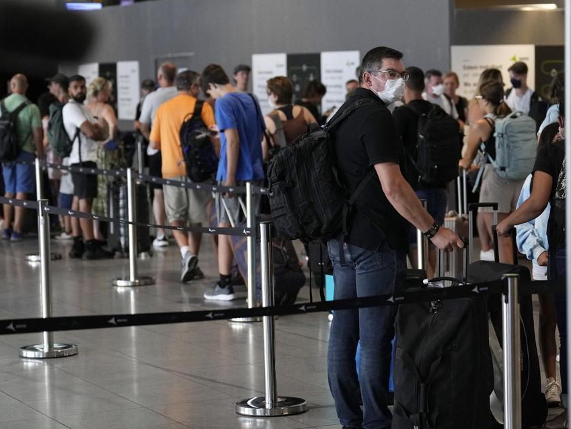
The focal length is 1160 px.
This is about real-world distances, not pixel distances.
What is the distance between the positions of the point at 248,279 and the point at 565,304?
3.27 meters

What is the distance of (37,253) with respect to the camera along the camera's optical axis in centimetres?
1249

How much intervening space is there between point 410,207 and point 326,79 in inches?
426

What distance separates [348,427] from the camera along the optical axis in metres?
5.35

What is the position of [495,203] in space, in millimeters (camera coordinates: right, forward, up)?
(1006, 5554, 52)

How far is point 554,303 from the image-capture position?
5854mm

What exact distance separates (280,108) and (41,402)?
4.59 metres

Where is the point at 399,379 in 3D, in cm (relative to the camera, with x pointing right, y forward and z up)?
(46, 475, -67)

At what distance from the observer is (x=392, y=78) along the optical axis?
5.13m

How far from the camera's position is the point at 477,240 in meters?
13.2

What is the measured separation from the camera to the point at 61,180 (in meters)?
12.5

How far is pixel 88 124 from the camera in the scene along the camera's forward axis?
37.3 feet

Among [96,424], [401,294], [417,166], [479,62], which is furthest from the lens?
[479,62]

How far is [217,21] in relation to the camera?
1809cm

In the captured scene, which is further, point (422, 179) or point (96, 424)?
point (422, 179)

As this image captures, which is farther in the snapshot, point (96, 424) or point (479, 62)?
point (479, 62)

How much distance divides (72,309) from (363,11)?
7.12 meters

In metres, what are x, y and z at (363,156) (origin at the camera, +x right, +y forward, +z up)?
(0.34, 5.00, 0.25)

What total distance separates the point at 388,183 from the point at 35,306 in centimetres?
519

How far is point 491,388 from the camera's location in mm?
4846

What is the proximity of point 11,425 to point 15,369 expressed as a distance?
53.7 inches

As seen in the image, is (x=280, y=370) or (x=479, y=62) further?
(x=479, y=62)

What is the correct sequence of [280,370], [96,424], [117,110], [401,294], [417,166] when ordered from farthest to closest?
1. [117,110]
2. [417,166]
3. [280,370]
4. [96,424]
5. [401,294]
